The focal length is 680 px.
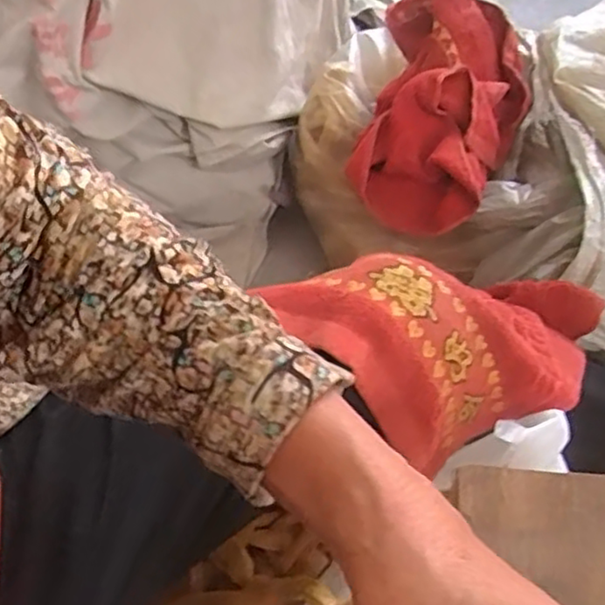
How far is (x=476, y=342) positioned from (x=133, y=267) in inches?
11.46

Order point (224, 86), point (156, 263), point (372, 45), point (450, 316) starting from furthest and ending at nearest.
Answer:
1. point (372, 45)
2. point (224, 86)
3. point (450, 316)
4. point (156, 263)

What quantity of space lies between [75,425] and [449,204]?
43.0cm

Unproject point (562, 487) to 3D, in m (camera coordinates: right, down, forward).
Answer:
(0.143, 0.102, 0.370)

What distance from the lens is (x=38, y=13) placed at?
61.9 centimetres

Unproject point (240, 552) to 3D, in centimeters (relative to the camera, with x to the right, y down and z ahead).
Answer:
(-5.2, 21.0, 56.5)

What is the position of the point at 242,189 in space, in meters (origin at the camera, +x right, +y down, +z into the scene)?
(-0.072, -0.136, 0.818)

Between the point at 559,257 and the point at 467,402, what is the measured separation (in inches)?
8.93

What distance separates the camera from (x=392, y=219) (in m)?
0.722

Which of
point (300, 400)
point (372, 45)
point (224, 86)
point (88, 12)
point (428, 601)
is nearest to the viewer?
point (428, 601)

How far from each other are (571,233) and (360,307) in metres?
0.292

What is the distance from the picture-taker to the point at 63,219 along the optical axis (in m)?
0.287

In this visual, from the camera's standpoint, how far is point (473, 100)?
0.708 m

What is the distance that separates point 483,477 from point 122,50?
1.734ft

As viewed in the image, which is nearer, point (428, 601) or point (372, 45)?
point (428, 601)

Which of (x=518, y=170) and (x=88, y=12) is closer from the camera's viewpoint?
(x=88, y=12)

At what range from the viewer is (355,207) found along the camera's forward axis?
2.442 ft

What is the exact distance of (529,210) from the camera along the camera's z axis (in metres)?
0.661

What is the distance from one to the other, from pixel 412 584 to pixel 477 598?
0.022 metres

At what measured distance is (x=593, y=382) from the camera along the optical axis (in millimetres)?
578

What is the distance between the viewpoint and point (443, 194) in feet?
2.256

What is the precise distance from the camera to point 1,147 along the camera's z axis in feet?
0.875

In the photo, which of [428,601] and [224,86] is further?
[224,86]
